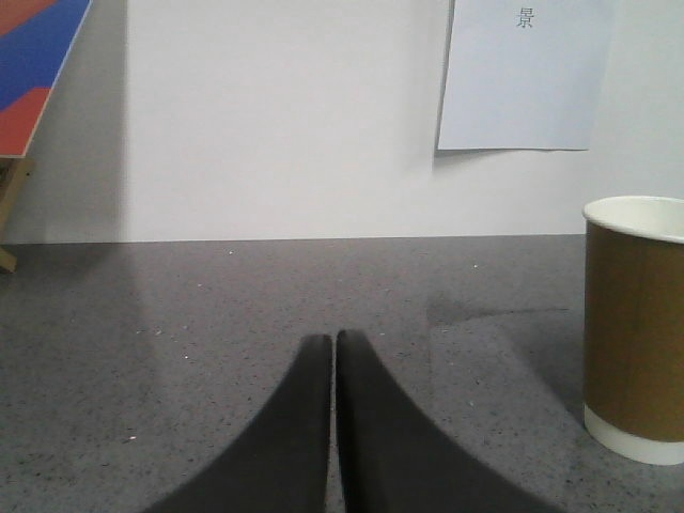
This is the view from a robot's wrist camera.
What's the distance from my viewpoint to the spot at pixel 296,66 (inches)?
~25.1 inches.
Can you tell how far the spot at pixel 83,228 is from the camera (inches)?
~26.8 inches.
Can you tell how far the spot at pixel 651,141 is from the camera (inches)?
~27.1 inches.
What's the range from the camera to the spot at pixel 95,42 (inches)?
~24.2 inches.
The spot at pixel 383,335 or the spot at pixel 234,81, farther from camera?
The spot at pixel 234,81.
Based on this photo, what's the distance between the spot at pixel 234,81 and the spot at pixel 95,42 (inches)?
~6.4 inches.
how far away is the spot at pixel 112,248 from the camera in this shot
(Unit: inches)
~25.8 inches.
